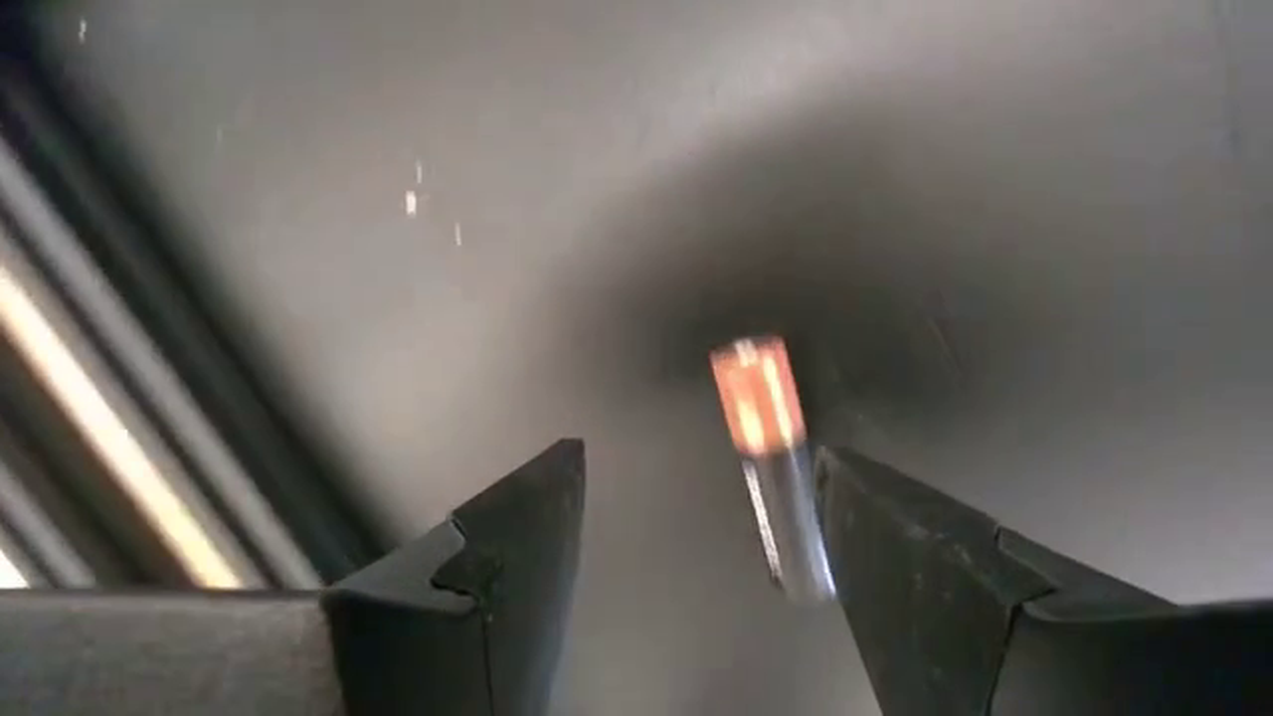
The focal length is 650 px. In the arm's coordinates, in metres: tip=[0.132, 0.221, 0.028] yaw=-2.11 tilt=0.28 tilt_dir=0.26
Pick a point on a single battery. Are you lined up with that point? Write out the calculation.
Single battery: pixel (766, 448)
Going straight down, the gripper lands at: (715, 438)
Gap right in the picture ≈ 0.010 m
Gap up in the picture ≈ 0.003 m
Picture right, in the arm's axes = (cos(yaw), sin(yaw)) = (cos(-2.11), sin(-2.11)) = (-0.513, -0.858)
Picture up, in the arm's axes = (-sin(yaw), cos(yaw)) = (0.858, -0.513)
Move = gap right · picture right + gap up · picture up = 0.010 · (-0.513, -0.858) + 0.003 · (0.858, -0.513) = (-0.003, -0.010) m
New position = tip + move = (0.132, 0.221) + (-0.003, -0.010) = (0.129, 0.211) m
Length of the move = √((-0.003)² + (-0.010)²) = 0.010 m
Lined up (within 0.02 m)? 0.010 < 0.02, so yes
